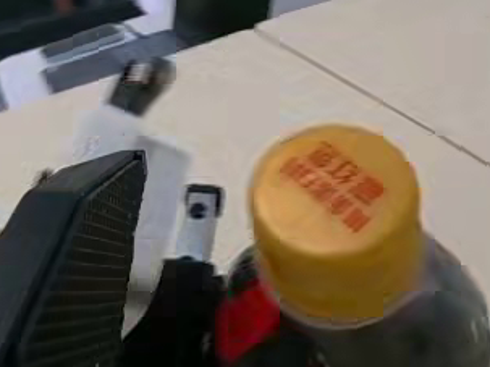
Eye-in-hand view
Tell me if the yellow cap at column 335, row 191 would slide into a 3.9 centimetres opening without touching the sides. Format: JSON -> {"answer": true}
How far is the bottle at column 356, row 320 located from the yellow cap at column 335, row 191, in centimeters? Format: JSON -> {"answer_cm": 2.1}
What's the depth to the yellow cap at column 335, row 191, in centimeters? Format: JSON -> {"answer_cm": 9.5}
